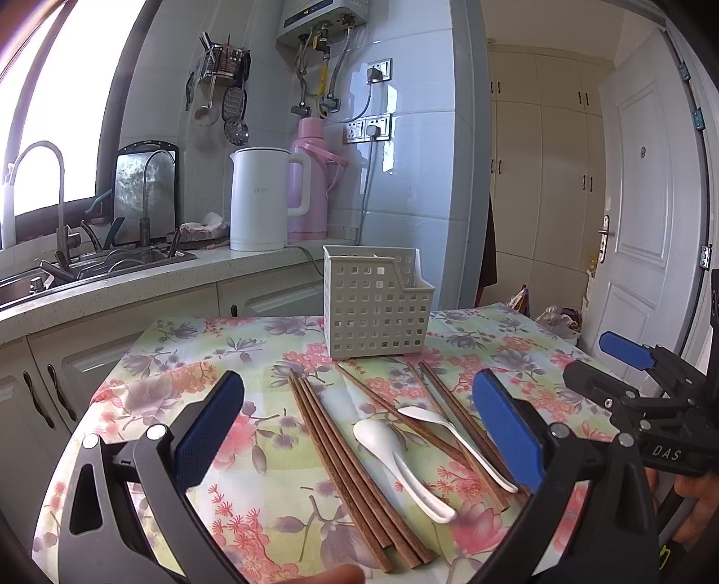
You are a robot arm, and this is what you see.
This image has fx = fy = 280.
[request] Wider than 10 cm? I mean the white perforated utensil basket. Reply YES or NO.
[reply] YES
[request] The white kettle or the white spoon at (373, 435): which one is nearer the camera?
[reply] white spoon
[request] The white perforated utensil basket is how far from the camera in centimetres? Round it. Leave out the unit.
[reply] 36
